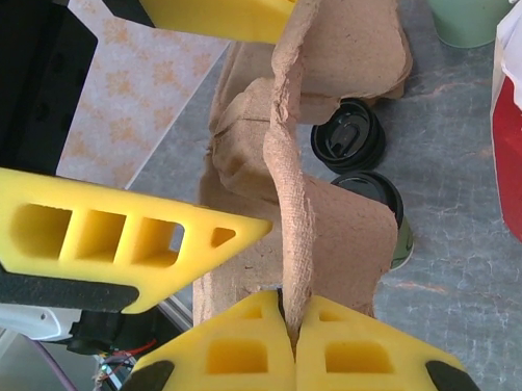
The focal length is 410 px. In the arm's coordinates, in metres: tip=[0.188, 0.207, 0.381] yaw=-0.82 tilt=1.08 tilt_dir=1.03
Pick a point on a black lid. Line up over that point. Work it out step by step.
Black lid: pixel (370, 185)
Spot straight below the gripper: (485, 389)
Gap right in the image ≈ -0.050 m
Gap up in the image ≈ 0.166 m
Image right, in the arm's axes = (cos(yaw), sin(yaw)) = (cos(-0.82), sin(-0.82)) = (0.682, -0.731)
Image up, in the arm's axes = (-sin(yaw), cos(yaw)) = (0.731, 0.682)
Move = gap right * image right + gap up * image up = -0.050 * (0.682, -0.731) + 0.166 * (0.731, 0.682) = (0.087, 0.150) m
Target = tip + move = (0.188, 0.207) + (0.087, 0.150) = (0.275, 0.357) m
Length of the move = sqrt(0.087^2 + 0.150^2) = 0.173 m
Lined up already (within 0.02 m)? 0.173 >= 0.02, so no
